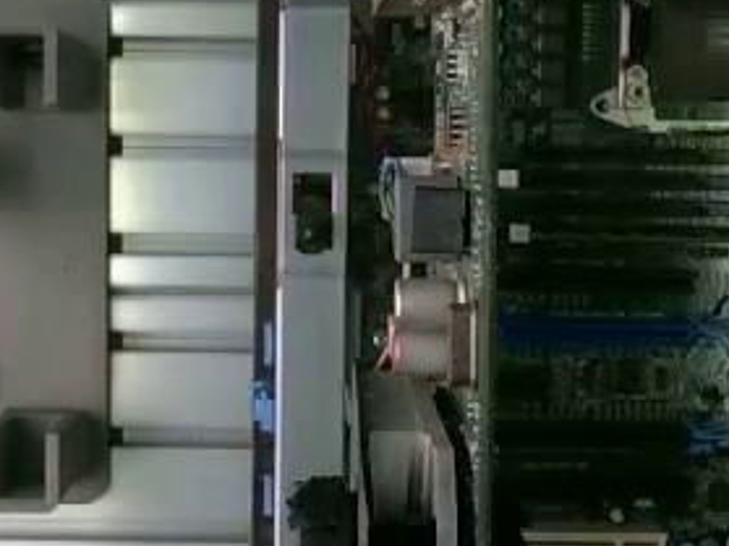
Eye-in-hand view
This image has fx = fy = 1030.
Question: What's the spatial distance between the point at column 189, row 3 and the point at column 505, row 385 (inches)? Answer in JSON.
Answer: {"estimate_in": 7.7}

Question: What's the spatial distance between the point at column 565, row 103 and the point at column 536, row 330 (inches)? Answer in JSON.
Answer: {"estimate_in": 3.5}

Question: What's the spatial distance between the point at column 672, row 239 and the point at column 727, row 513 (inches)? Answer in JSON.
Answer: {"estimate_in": 4.4}

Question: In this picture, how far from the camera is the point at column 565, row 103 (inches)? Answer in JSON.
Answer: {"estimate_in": 15.6}

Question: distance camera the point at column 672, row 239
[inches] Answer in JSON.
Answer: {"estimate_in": 15.8}

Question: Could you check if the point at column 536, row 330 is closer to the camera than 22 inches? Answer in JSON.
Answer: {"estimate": true}

